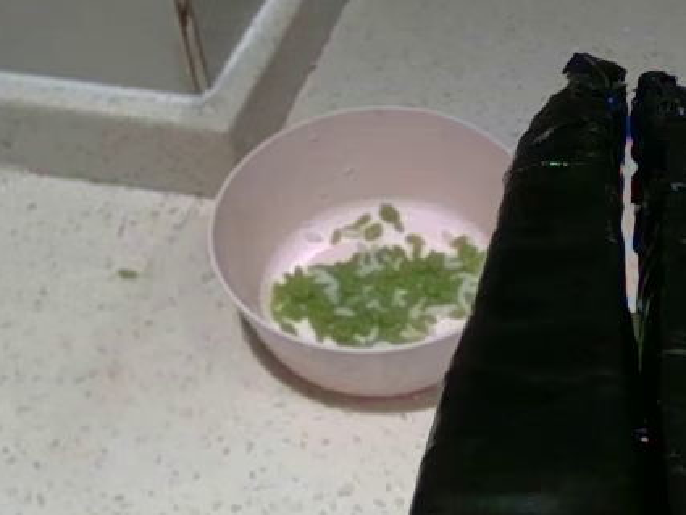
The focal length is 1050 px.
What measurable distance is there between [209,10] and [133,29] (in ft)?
0.098

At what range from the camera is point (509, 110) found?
1.601ft

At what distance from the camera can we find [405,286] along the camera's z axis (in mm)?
409

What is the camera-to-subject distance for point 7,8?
0.438 m

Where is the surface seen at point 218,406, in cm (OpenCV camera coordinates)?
(-4.2, 5.3, 39.2)

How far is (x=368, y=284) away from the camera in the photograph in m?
0.411

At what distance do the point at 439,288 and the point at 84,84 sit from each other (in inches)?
6.81

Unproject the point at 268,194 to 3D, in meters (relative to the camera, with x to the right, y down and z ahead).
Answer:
(-0.026, -0.024, 0.416)

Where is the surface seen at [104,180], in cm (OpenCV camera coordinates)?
(-9.9, -3.4, 47.2)

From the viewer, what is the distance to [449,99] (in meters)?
0.498

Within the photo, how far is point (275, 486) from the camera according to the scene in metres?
0.368

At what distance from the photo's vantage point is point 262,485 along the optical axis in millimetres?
369

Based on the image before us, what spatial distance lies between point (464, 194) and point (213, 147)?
10.4 centimetres

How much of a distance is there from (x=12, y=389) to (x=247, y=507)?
0.338ft

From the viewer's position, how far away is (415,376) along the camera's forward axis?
367 mm

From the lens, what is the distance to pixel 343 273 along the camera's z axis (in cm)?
41.5
